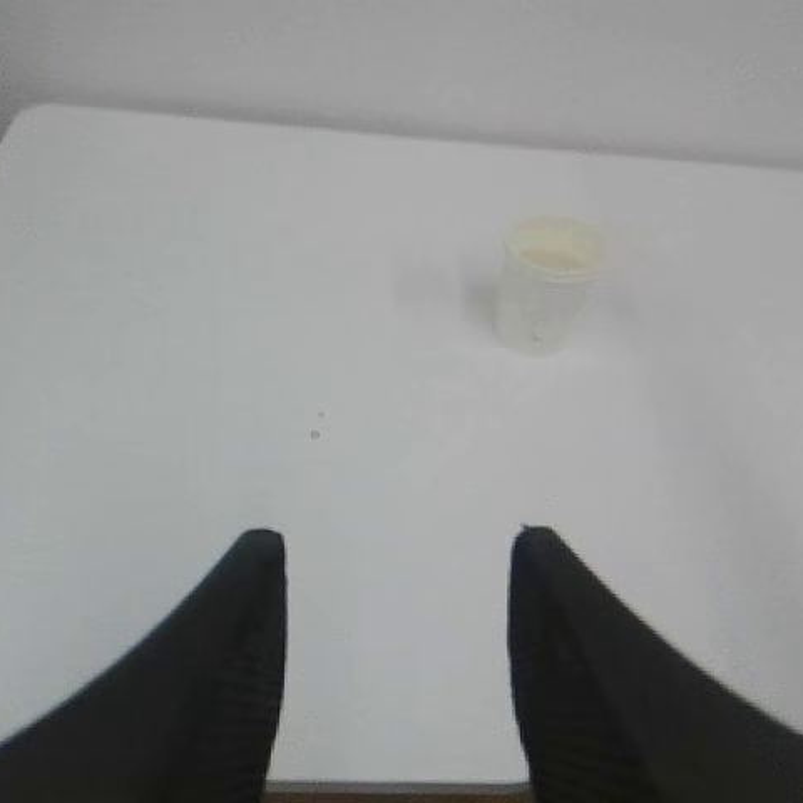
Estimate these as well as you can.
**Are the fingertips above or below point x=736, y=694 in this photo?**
The fingertips appear above point x=736, y=694 in the photo.

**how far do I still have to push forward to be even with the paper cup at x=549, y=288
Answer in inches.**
Roughly 13.9 in.

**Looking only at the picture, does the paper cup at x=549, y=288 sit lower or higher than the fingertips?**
The paper cup at x=549, y=288 is higher in the picture.

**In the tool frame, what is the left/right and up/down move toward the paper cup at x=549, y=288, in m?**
You'd move 0.089 m right and 0.049 m down.

